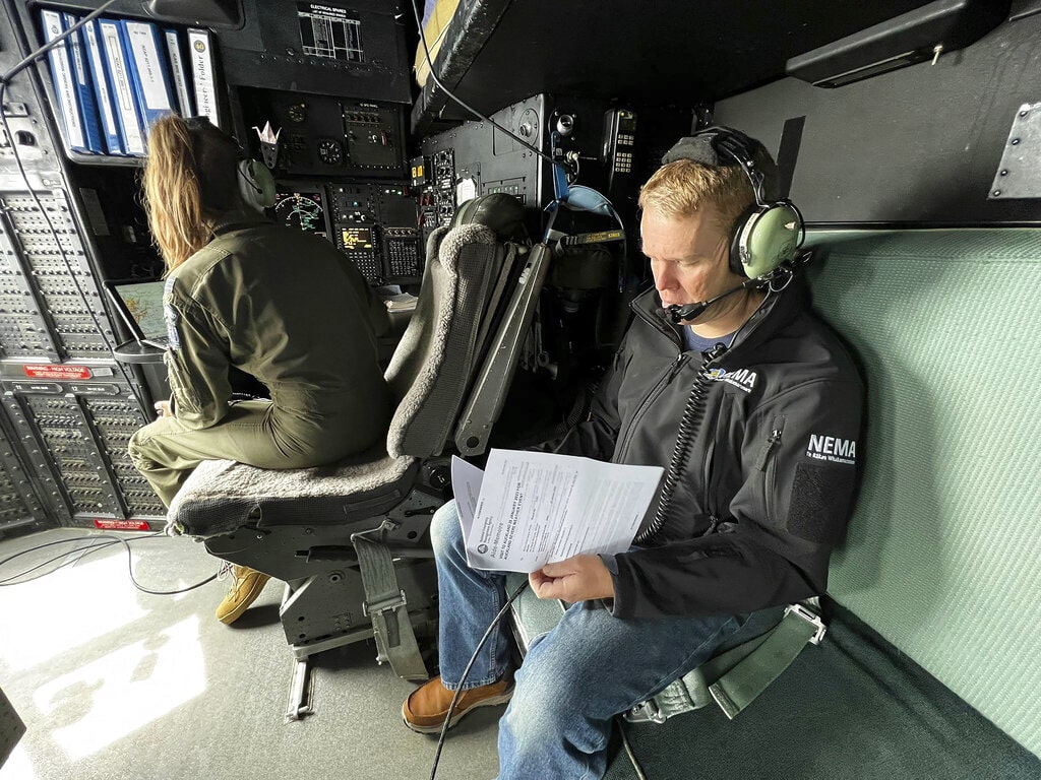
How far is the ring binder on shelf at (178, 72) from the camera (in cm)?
167.7
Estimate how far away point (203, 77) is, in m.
1.729
